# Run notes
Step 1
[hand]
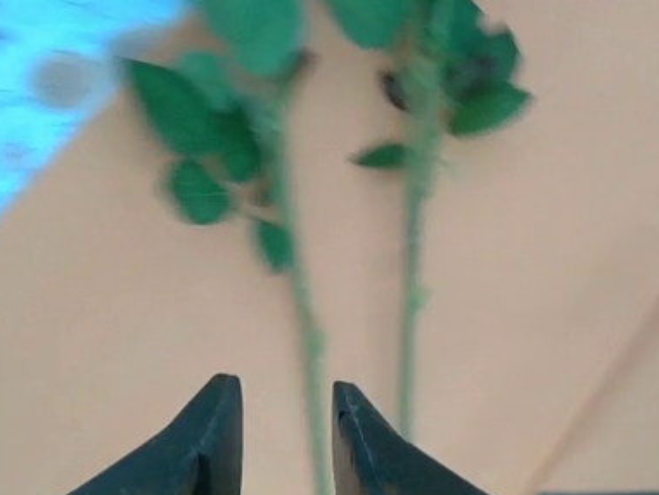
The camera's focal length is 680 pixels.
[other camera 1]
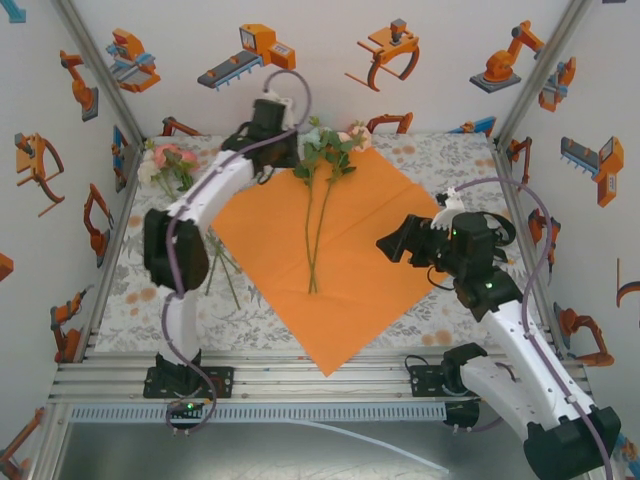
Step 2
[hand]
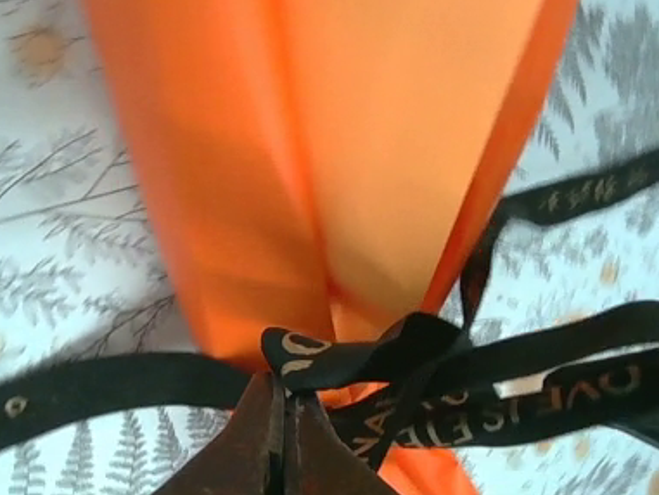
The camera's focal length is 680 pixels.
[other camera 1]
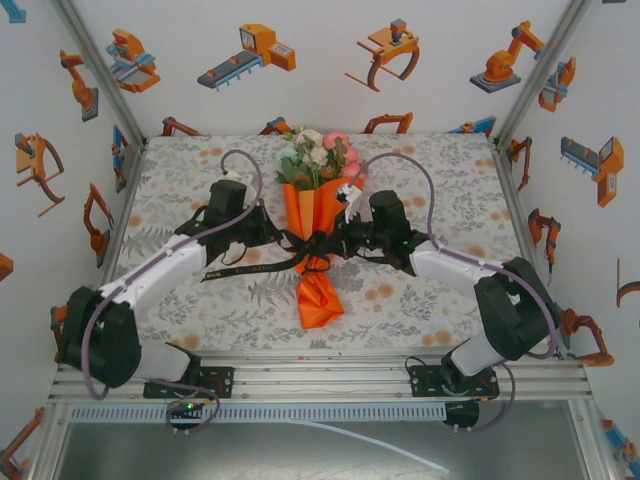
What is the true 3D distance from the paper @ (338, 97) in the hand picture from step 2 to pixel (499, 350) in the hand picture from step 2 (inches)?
Somewhere around 3 inches.

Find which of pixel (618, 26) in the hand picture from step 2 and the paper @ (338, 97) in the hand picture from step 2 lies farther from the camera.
It's pixel (618, 26) in the hand picture from step 2.

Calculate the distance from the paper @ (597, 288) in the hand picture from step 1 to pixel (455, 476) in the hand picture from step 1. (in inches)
12 inches

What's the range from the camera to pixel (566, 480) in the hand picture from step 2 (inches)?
16 inches from the camera.

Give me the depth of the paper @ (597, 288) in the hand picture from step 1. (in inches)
Close to 14 inches.

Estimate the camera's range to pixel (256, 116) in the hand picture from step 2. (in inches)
7 inches or so.

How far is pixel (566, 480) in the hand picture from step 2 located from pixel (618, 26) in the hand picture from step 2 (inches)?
roughly 11 inches

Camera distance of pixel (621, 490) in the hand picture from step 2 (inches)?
Its depth is about 18 inches.

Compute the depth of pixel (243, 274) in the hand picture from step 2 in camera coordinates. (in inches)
I'd say 8 inches.

